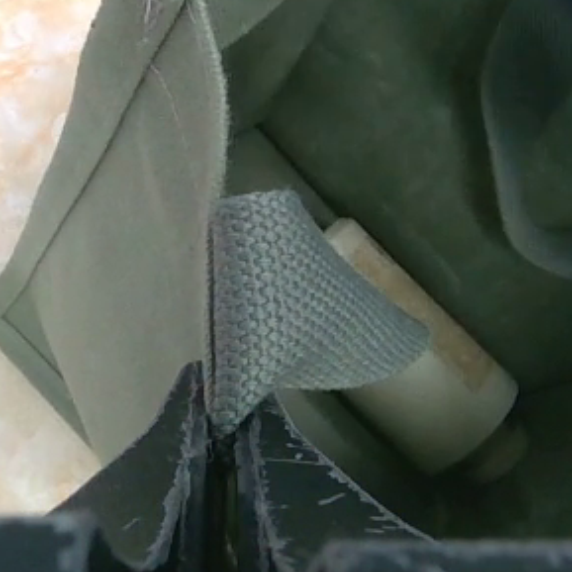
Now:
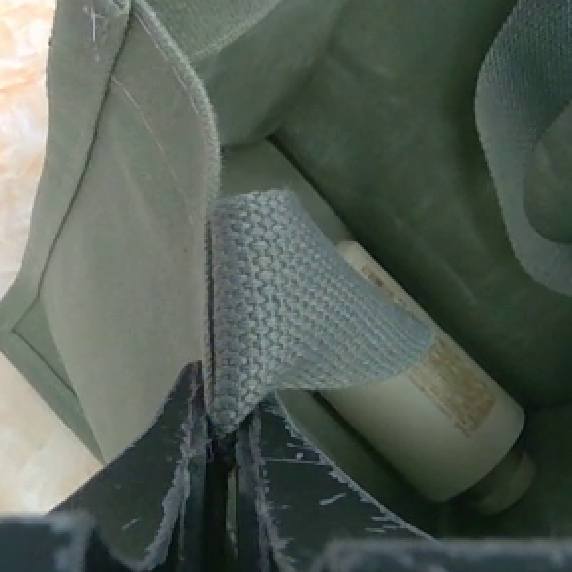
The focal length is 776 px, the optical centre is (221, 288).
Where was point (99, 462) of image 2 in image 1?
[93, 454]
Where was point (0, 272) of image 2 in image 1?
out of view
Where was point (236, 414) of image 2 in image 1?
on the gripper
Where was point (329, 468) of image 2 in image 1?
on the gripper
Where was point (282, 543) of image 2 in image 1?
on the gripper
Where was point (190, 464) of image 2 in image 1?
on the gripper
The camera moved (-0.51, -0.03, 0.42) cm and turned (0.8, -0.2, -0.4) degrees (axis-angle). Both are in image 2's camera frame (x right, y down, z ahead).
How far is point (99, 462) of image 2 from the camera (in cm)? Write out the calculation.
In image 1: (93, 454)
Lens distortion: small
Without the rotation = (93, 454) rotated by (-0.8, 0.2, 0.4) degrees = (94, 464)
Shift in x = 94 - 99 = -5 px, too small to triangulate
Depth by eye ~ 38.6 cm
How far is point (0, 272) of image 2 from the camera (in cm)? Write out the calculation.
In image 1: out of view, so can't triangulate
Depth by eye ~ 40.1 cm
